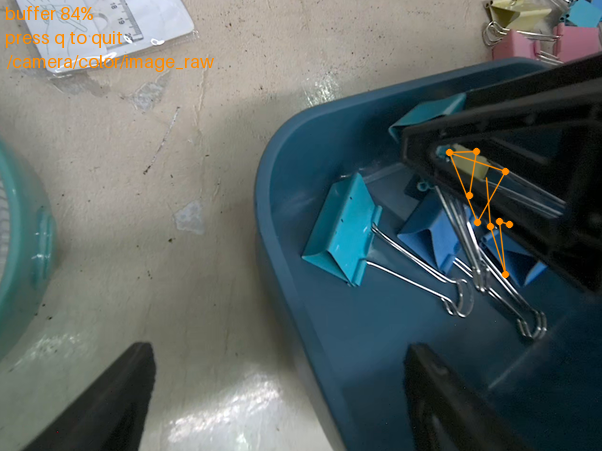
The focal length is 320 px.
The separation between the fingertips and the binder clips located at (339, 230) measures 8.1 cm.
